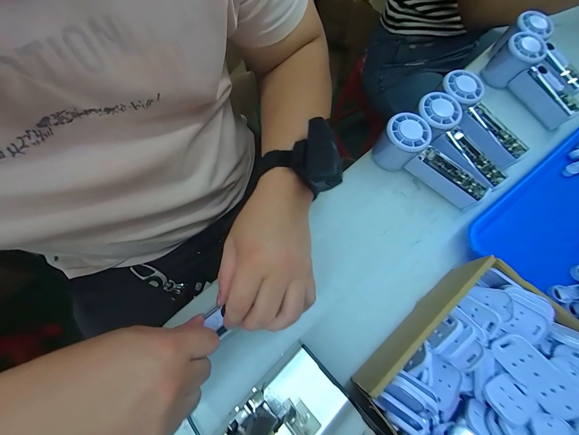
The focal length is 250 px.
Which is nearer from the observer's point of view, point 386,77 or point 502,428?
point 502,428

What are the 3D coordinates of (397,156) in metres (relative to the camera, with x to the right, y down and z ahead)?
(0.145, -0.082, 0.333)

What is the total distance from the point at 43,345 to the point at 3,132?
1030mm

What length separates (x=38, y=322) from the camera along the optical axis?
33.52 inches

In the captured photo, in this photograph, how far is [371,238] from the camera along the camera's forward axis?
1.067 feet

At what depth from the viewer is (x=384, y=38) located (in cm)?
68.1

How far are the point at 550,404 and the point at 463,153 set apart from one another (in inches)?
10.65

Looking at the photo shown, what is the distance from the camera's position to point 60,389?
147mm

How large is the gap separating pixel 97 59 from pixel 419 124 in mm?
331

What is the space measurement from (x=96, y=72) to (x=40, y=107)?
0.150ft

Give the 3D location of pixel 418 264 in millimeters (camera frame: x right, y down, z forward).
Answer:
(161, 58, 309)

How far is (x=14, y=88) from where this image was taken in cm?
15.5

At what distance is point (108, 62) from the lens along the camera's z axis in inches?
6.69

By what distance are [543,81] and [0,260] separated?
5.098 feet

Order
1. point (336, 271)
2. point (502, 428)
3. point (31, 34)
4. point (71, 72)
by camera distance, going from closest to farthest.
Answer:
point (31, 34) → point (71, 72) → point (502, 428) → point (336, 271)

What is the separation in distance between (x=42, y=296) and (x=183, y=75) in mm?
1146

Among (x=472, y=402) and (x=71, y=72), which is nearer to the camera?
(x=71, y=72)

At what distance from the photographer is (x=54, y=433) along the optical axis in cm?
14.2

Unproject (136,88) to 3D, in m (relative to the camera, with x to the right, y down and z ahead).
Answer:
(-0.118, -0.099, 0.191)

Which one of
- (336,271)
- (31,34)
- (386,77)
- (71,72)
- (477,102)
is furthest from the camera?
(386,77)

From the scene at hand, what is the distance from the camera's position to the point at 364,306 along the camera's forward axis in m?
0.294

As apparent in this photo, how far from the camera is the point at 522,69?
380mm

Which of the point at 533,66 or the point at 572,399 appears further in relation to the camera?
the point at 533,66
